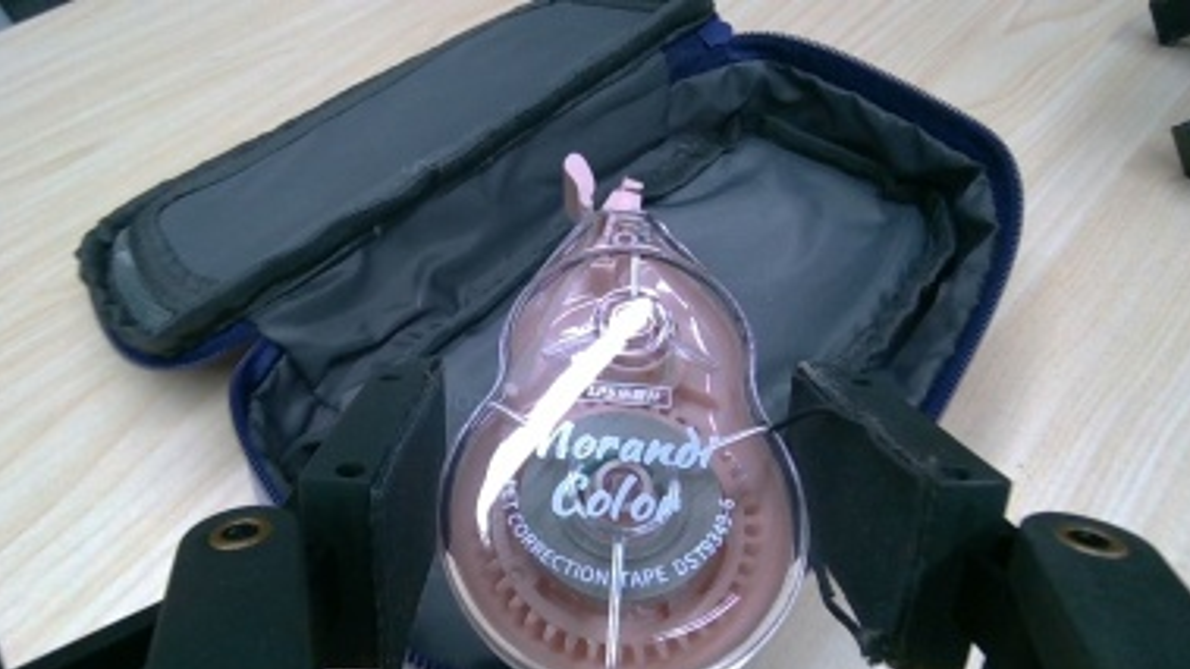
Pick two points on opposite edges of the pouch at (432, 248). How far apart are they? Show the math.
Real span ~ 26.5 cm
Edges: (91, 295), (1015, 170)
Span in pixels = sqrt((1015 - 91)**2 + (295 - 170)**2) = 932 px
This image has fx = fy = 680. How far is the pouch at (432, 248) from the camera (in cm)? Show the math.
Depth = focal length * real span / span in pixels = 680 * 26.5 / 932 = 19.3 cm
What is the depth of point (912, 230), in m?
0.215
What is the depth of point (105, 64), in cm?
30.6
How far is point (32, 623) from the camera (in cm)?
17.0
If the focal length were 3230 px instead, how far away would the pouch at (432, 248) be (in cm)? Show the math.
Depth = focal length * real span / span in pixels = 3230 * 26.5 / 932 = 91.8 cm
